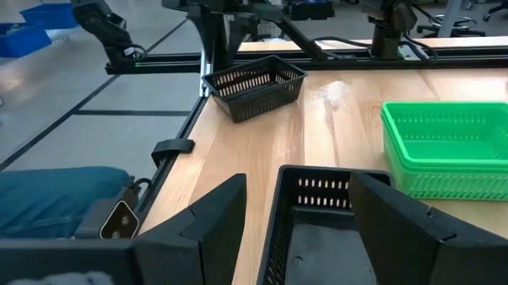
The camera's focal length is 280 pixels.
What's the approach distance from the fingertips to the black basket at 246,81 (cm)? 43.5 centimetres from the fingertips.
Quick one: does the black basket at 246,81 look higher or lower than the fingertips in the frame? In the frame, the black basket at 246,81 appears higher than the fingertips.
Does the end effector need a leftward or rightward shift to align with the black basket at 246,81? Left.
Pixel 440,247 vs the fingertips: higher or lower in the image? In the image, pixel 440,247 appears lower than the fingertips.
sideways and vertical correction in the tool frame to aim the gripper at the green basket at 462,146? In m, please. To center the green basket at 462,146 on the tool axis, the gripper moves 0.241 metres to the right and 0.082 metres down.
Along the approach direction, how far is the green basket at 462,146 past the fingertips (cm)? 23.6 centimetres along the approach axis.
